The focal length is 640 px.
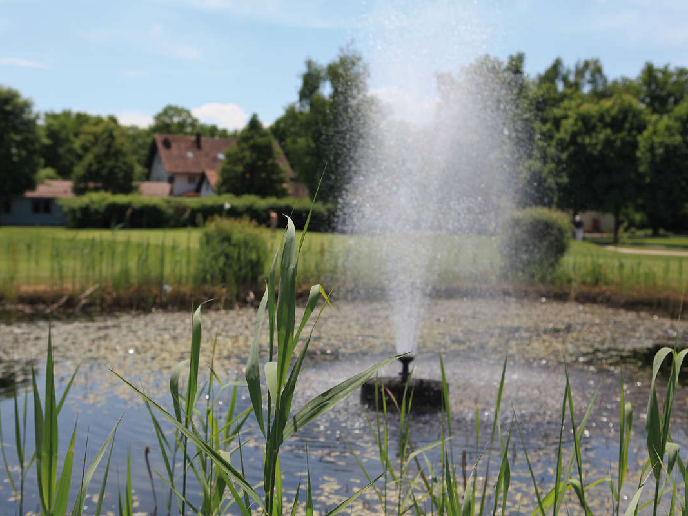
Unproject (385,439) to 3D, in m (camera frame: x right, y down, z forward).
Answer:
(0.15, 0.63, 2.25)

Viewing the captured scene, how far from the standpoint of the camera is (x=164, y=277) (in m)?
10.9

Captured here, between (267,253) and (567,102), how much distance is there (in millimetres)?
34246

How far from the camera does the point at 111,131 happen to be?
142ft

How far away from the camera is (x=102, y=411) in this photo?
5.16m

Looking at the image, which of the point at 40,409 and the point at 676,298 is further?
the point at 676,298

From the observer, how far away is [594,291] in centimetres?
1267

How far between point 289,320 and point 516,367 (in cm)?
631

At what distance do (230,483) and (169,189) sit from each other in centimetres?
5772

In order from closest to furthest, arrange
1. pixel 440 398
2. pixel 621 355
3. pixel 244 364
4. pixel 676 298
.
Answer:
1. pixel 440 398
2. pixel 244 364
3. pixel 621 355
4. pixel 676 298

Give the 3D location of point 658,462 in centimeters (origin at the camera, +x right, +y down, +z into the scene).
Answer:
(86, 56, 178)

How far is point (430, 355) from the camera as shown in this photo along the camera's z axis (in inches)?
298

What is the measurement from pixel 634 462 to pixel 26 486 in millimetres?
3983

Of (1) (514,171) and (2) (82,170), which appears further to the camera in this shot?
(2) (82,170)

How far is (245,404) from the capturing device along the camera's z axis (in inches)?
219

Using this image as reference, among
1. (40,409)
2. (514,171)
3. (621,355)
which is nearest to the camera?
(40,409)

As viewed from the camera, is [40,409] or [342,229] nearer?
[40,409]

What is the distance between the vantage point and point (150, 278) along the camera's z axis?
1024 centimetres

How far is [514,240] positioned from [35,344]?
9893mm

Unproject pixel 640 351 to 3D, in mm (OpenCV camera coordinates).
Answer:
(3772, 1194, 8264)

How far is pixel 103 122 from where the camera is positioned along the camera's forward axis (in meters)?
44.4

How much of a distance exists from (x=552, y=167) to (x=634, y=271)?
2473 cm

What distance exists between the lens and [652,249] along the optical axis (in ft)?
93.7
